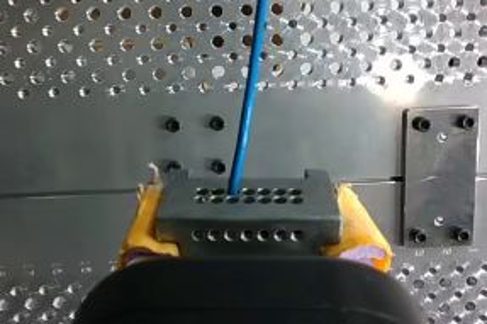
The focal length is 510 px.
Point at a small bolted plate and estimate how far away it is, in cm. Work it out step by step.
Position in the image: (440, 129)
Endpoints: (440, 107), (440, 245)
Size in pixels = 245 − 107 = 138 px
Physical size ≈ 9.8 cm
Distance = focal length × physical size ÷ size in pixels = 510 × 9.8 ÷ 138 = 36.2 cm
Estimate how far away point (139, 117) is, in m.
0.35
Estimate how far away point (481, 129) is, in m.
0.36
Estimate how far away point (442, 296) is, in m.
0.38
